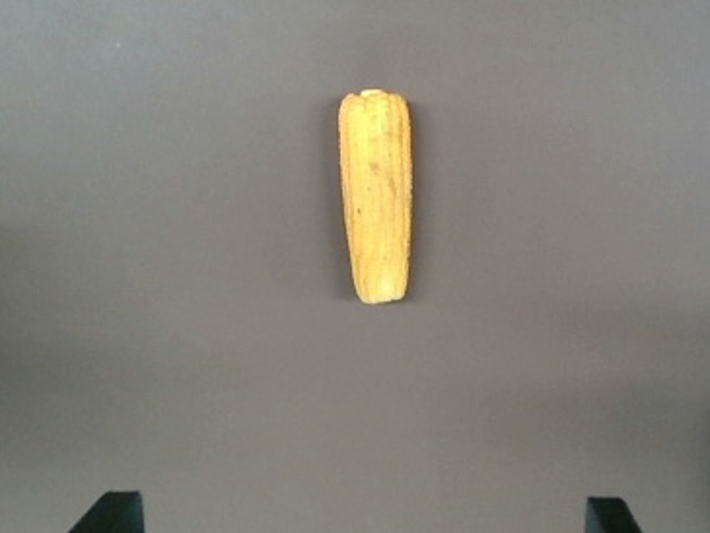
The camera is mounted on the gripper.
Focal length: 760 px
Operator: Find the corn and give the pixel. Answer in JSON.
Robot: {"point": [376, 197]}
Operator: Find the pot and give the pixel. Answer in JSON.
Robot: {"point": null}
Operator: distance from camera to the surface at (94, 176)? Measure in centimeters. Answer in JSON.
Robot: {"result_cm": 59.2}
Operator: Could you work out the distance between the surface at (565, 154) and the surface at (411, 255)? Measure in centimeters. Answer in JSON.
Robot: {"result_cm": 14.2}
